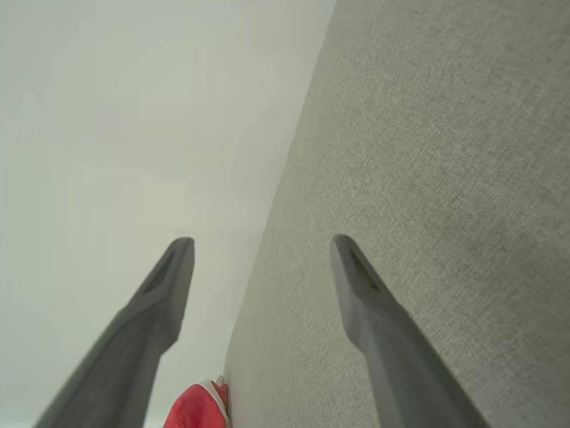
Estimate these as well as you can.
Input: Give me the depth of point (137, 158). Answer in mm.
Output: about 578 millimetres
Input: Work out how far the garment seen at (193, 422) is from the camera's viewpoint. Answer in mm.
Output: about 491 millimetres
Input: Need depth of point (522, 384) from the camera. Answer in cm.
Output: about 11.7 centimetres
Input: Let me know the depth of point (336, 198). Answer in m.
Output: about 0.258 metres
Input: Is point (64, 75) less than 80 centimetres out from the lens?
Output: yes
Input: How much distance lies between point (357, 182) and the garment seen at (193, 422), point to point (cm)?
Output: about 46.7 centimetres
